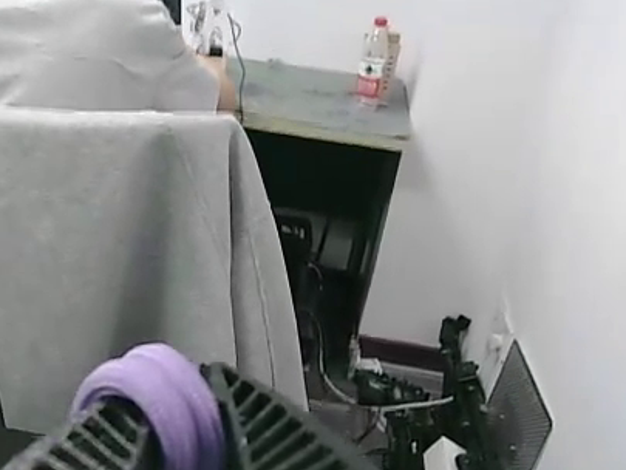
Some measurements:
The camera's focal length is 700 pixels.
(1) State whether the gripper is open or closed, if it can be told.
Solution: Can't tell for certain from this view
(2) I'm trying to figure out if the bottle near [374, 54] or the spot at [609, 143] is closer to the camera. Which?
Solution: The spot at [609, 143]
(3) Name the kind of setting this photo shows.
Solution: It shows the corner of an indoor room with plain white walls.
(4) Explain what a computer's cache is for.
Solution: A cache keeps frequently used data close at hand so the computer can get to it faster.
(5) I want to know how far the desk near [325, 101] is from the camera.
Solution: Approx. 1.9 m
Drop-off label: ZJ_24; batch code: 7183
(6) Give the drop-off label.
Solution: ZJ_24
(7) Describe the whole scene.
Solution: A large piece of grey cloth hangs on the left, with someone in a light grey top partly visible behind it. Beyond it, a desk with a red-capped bottle on top stands against a white wall, and dark equipment and cables lie on the floor to the right. Black ribbed gripper fingers and a purple ring-shaped object are in the foreground.
